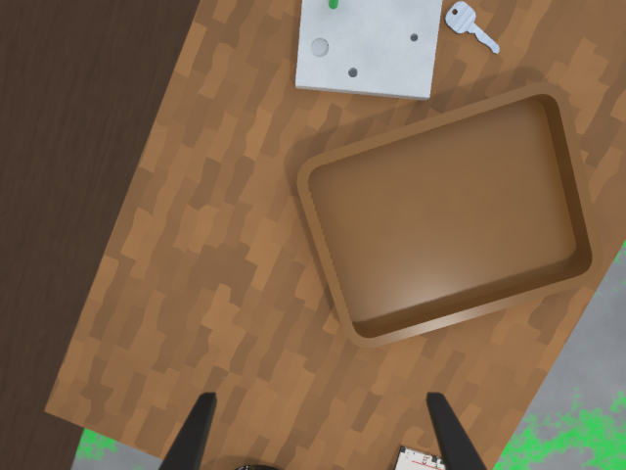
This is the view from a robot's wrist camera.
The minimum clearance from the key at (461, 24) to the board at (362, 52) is 0.6 cm.
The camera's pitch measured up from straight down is 9°.
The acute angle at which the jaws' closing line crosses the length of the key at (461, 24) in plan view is 40°.
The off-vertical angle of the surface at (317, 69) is 90°.
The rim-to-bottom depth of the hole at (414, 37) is 0.7 cm.
